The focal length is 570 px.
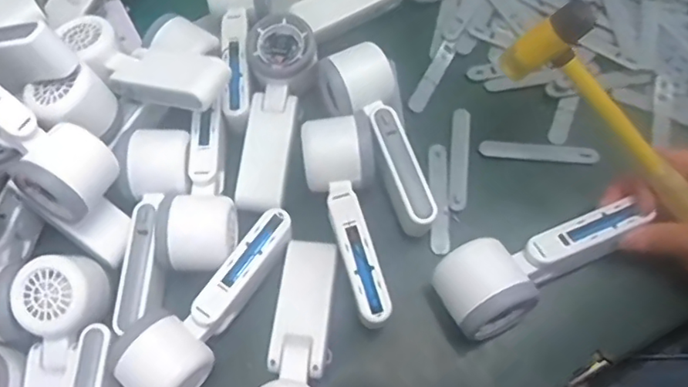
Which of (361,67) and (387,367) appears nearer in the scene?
(387,367)

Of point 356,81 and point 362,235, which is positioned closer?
point 362,235

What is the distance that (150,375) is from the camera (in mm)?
383

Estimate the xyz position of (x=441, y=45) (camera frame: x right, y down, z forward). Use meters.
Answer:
(0.088, -0.134, 0.533)

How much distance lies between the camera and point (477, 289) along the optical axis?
1.350 feet

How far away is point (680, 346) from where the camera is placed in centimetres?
50.8

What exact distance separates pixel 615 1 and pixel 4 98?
516mm

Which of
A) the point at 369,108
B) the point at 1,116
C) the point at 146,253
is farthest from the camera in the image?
the point at 369,108

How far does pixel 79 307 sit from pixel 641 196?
412mm

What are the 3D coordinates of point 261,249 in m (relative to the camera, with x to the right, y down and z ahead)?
(-0.061, 0.042, 0.423)

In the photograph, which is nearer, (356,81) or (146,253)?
(146,253)

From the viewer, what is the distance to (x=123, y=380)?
38.7 cm

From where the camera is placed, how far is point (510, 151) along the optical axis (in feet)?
1.63

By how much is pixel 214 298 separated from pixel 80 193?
0.12 m

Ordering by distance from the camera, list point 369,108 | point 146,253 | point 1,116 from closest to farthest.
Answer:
point 1,116 → point 146,253 → point 369,108

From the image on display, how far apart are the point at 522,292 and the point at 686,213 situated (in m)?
0.13

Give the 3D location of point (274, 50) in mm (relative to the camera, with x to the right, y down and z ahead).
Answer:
(-59, -120, 482)

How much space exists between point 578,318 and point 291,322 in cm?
21.9

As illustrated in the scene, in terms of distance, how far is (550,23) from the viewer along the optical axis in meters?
0.38

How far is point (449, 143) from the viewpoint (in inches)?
19.51

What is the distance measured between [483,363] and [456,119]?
0.20m

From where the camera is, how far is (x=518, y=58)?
1.318 ft

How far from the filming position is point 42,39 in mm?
388
